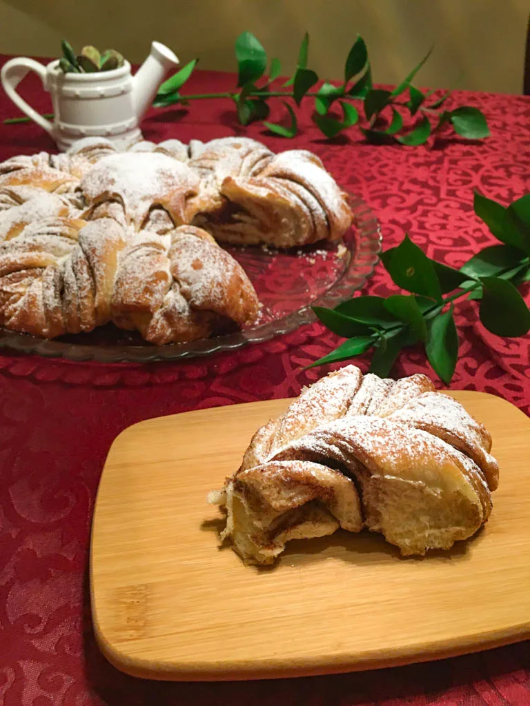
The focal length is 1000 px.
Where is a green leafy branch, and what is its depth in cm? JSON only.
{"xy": [329, 98], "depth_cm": 90.4}
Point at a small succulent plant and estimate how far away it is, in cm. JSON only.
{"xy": [89, 60], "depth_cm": 77.1}
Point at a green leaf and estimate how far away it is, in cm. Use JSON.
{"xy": [443, 345], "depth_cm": 58.0}
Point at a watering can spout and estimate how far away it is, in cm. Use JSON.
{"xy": [151, 76], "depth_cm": 80.2}
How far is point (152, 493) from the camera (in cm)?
50.6
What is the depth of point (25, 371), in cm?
60.3
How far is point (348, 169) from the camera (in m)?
0.83
